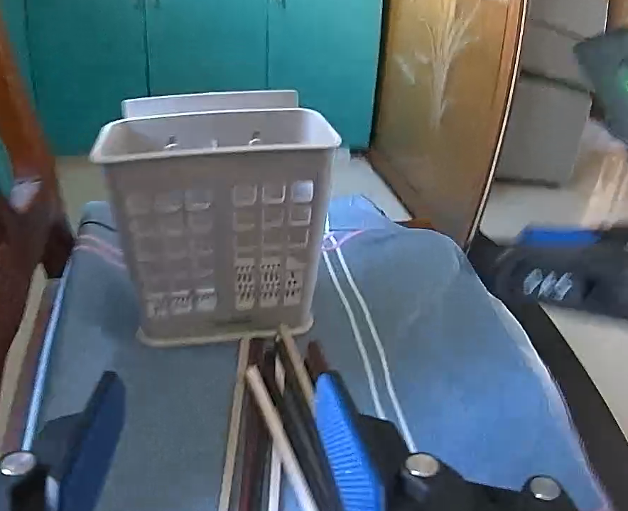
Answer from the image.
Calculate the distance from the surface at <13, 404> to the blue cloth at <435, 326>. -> ~33.0 centimetres
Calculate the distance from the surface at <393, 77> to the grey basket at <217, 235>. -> ~143.1 centimetres
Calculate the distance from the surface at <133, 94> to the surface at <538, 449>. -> ~152.2 centimetres
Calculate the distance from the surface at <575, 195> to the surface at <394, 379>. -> ~202.9 centimetres
